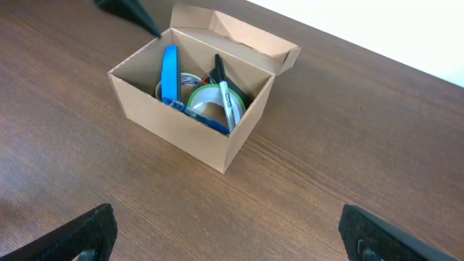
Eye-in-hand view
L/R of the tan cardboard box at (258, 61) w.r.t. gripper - right
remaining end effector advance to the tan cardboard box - 12.6 inches
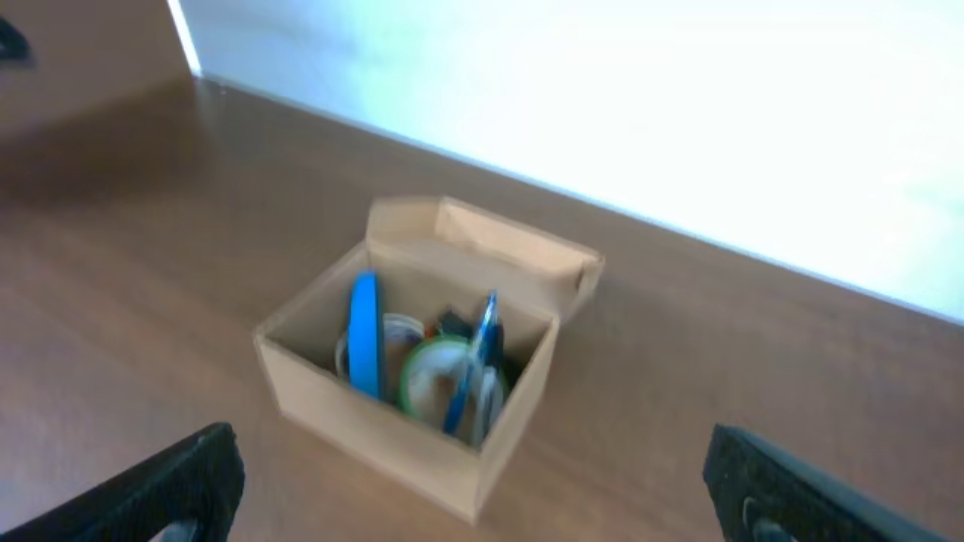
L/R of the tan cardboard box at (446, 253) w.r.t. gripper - left
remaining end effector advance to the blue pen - 10.3 inches
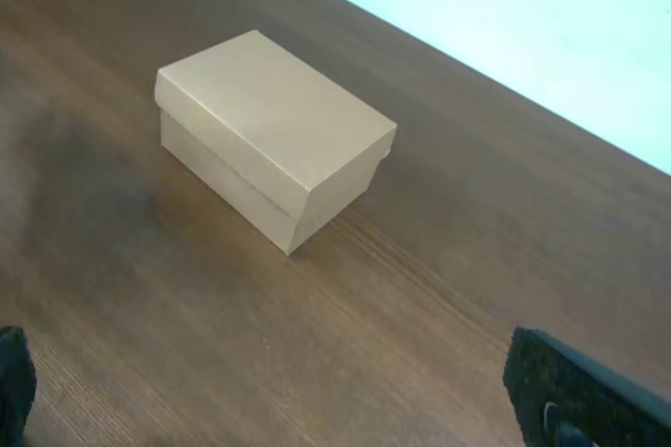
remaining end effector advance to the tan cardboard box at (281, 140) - 13.3 inches
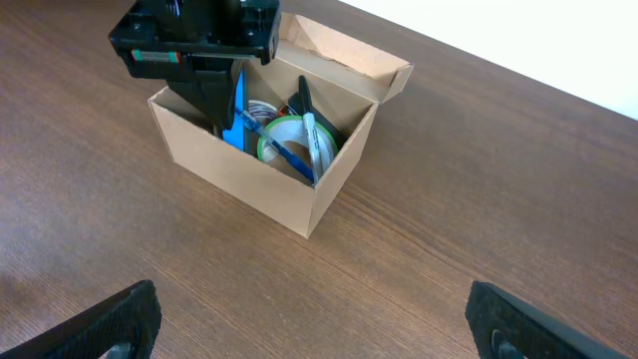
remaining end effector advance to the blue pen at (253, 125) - 10.3 inches
